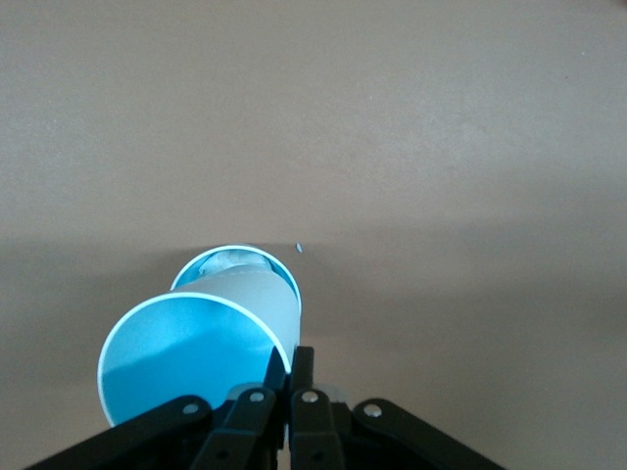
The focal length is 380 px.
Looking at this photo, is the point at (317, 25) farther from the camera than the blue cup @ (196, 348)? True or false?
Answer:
true
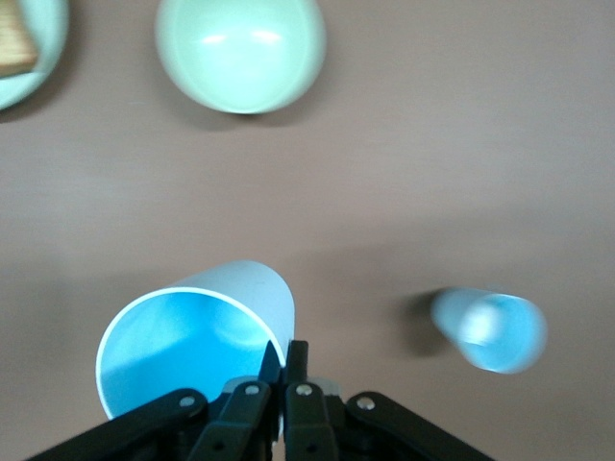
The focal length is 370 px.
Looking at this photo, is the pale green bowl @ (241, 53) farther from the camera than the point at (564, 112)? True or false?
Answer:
false
